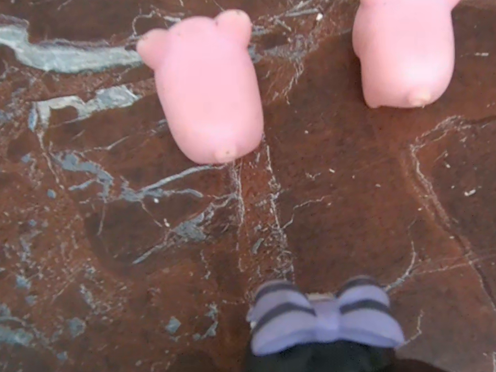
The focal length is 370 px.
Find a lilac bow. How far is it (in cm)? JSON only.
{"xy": [293, 319], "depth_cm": 7.0}
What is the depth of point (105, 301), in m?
0.118
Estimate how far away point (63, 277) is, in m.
0.119
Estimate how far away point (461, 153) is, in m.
0.135
